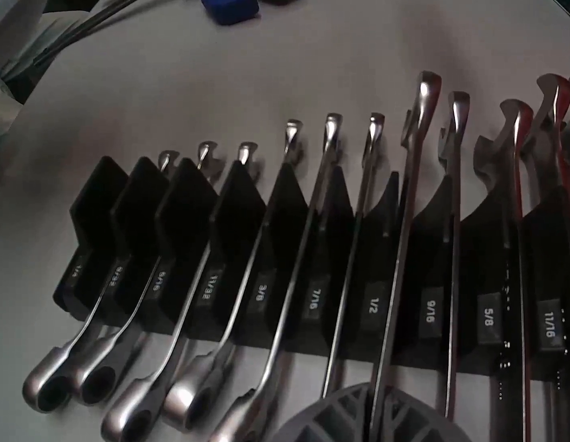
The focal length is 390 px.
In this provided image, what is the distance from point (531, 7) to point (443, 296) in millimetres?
268

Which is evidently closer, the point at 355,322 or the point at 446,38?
the point at 355,322

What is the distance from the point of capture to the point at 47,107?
0.286 metres

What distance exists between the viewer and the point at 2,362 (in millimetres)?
164

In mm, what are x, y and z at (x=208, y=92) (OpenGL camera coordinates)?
(-46, 77, -250)

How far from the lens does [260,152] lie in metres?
0.207

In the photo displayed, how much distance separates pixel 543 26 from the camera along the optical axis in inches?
9.62

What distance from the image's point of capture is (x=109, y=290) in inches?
5.85

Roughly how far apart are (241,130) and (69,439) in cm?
16.2

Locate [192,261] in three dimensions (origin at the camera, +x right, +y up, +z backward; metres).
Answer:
(-0.036, -0.015, -0.154)

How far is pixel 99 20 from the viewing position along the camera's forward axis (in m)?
0.349

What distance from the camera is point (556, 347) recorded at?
97mm

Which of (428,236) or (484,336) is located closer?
(484,336)

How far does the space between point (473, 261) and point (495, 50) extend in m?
0.176

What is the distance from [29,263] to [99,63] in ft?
0.581

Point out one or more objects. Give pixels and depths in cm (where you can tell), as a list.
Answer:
- case (429, 317): 11.6 cm
- wrench (403, 222)

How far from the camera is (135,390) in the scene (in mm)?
129

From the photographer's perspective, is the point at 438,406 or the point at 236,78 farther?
the point at 236,78
